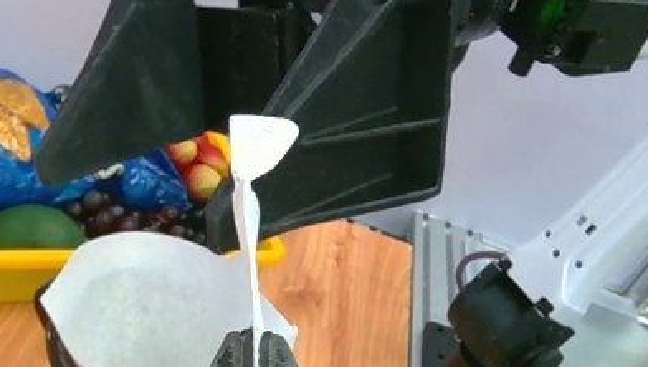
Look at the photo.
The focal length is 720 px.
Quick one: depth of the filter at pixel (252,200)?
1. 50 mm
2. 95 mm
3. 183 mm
3
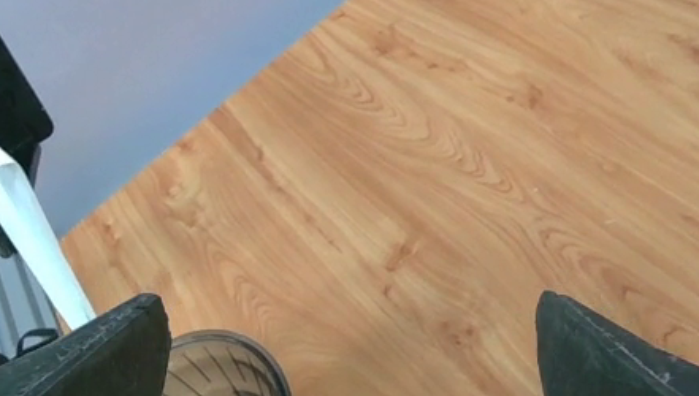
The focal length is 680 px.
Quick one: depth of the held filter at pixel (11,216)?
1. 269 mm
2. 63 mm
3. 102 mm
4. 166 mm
4
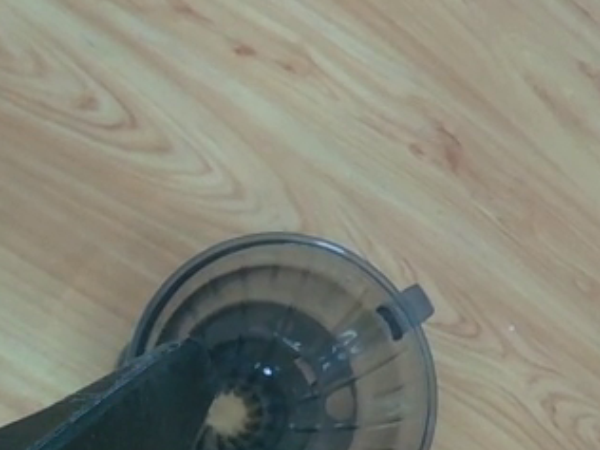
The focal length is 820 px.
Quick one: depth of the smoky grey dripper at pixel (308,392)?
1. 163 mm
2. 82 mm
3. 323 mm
3
